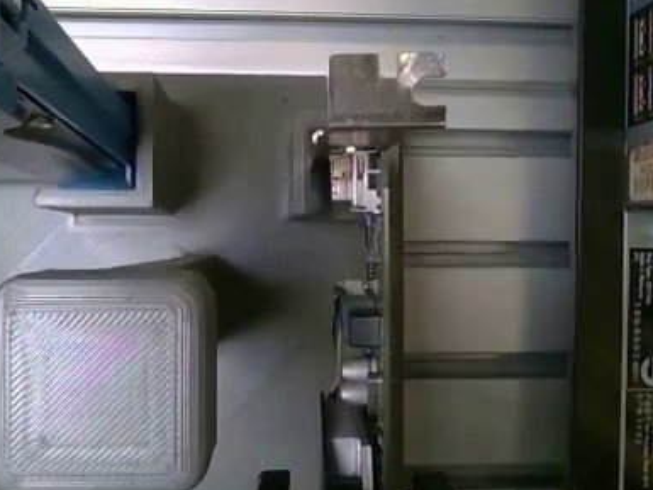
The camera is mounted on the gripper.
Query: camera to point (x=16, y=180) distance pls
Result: 21.2 cm
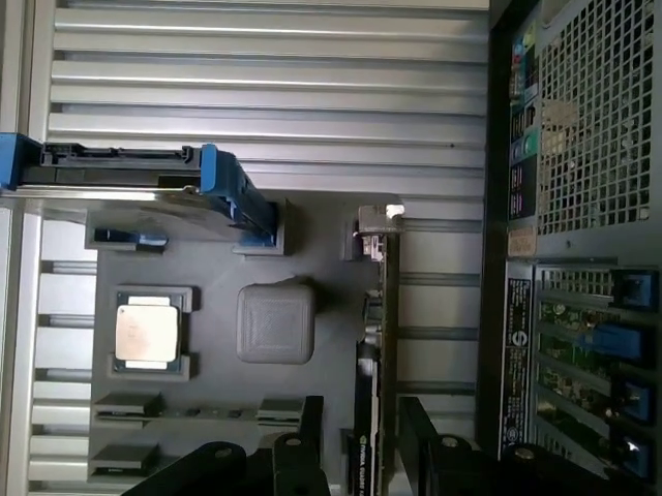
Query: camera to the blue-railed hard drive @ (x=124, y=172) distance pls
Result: 14.4 cm
